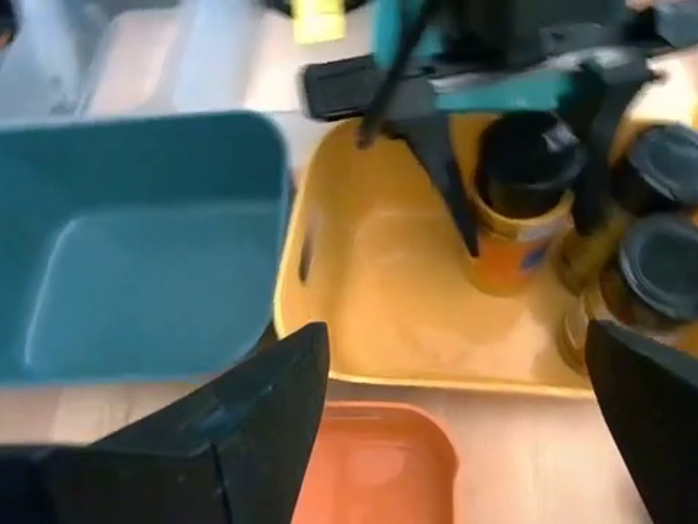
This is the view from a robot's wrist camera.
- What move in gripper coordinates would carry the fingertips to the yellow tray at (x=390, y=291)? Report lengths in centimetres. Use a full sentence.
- The hand-frame displacement from the fingertips to the yellow tray at (x=390, y=291) is 3.0cm to the left, 6.8cm down and 18.1cm forward.
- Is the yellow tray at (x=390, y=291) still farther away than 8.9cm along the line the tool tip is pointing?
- Yes
